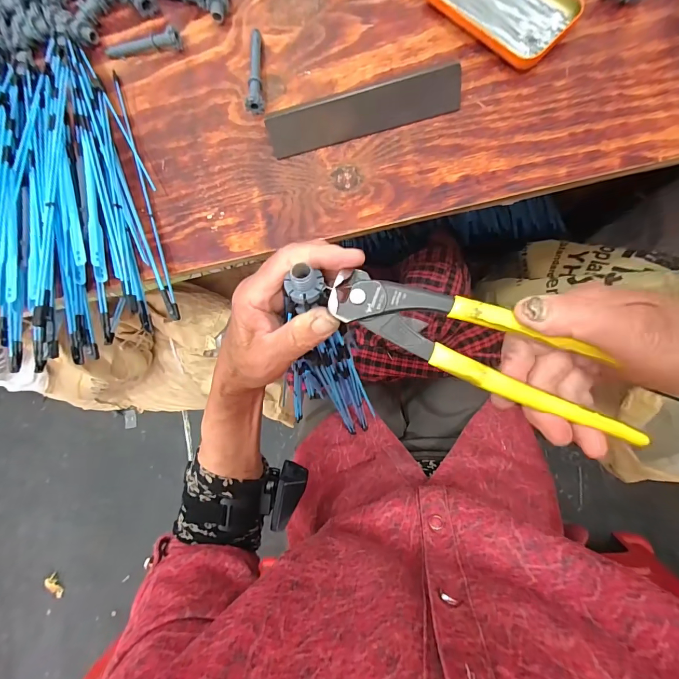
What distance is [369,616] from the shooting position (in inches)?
8.14

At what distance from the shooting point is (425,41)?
366 millimetres

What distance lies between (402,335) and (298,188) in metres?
0.236

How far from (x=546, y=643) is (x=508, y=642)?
0.021 m

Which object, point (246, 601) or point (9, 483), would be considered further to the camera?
point (9, 483)

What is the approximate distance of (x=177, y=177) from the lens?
0.397 meters

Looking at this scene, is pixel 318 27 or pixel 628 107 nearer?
pixel 628 107

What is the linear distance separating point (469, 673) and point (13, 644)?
6.404 feet

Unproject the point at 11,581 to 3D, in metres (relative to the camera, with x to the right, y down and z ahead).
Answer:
(-1.208, 0.889, 1.300)

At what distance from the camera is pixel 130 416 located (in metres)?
1.234

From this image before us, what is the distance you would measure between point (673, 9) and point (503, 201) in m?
0.236

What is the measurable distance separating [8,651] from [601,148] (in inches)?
86.39

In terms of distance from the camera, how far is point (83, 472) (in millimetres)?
1283

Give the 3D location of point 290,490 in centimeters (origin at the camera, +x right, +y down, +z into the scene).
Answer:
(-4.8, 15.0, 35.1)

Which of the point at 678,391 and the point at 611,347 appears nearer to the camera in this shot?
the point at 611,347

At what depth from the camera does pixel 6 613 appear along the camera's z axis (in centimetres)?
131.9

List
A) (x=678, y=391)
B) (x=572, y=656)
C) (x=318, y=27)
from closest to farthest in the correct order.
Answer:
(x=572, y=656) → (x=678, y=391) → (x=318, y=27)

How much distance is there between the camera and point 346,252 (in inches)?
8.20

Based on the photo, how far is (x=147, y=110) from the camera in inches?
16.32

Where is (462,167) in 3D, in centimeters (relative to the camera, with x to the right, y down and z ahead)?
(12.0, -16.8, 34.6)

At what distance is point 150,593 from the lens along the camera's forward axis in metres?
0.267

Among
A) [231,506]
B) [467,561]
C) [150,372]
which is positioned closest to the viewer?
[467,561]

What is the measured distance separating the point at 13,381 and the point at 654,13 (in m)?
1.224
